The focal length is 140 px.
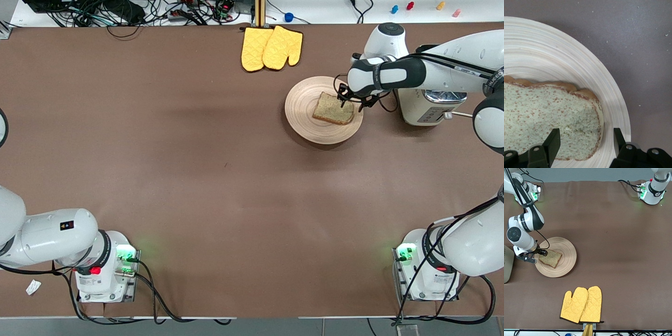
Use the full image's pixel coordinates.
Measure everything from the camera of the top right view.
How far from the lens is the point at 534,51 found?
16.9cm

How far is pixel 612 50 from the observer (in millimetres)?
189

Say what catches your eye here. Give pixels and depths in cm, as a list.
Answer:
- plate [552, 52]: 16.4 cm
- bread [545, 112]: 17.8 cm

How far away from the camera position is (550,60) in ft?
0.560

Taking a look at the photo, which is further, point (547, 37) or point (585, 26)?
point (585, 26)

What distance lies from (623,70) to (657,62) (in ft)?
0.163

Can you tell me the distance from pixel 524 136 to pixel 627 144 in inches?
5.72

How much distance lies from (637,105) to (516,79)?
0.179 meters

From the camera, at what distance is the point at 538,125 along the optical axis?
0.606 ft

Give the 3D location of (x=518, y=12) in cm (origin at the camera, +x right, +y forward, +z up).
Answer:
(-9.6, 19.0, 9.8)

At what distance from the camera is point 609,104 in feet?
0.542

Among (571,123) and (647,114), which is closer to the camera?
(571,123)

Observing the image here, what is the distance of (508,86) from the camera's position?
176 mm

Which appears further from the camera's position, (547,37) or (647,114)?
(647,114)

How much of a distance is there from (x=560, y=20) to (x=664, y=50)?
0.494 feet

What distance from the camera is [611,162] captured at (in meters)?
0.184

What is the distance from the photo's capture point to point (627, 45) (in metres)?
0.186

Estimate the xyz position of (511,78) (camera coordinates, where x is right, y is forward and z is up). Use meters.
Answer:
(-0.101, 0.184, 0.007)
